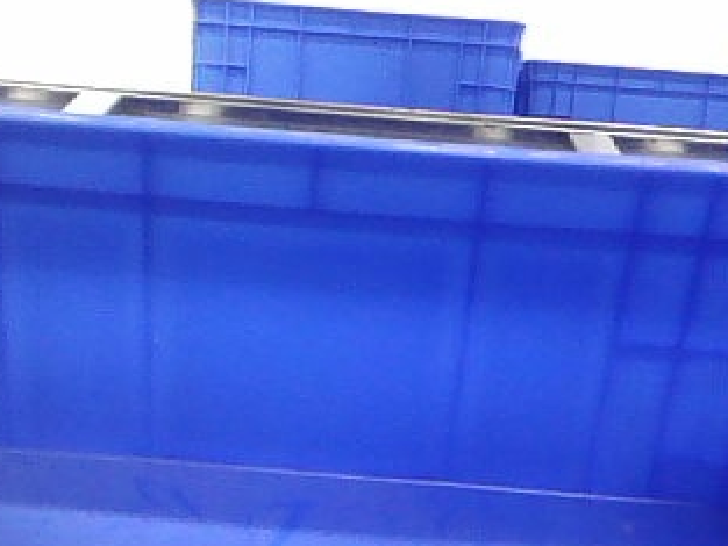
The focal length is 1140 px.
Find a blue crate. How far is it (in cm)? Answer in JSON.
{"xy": [252, 47], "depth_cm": 138.7}
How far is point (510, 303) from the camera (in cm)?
47.8
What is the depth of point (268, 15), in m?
1.375
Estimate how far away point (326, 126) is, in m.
1.078
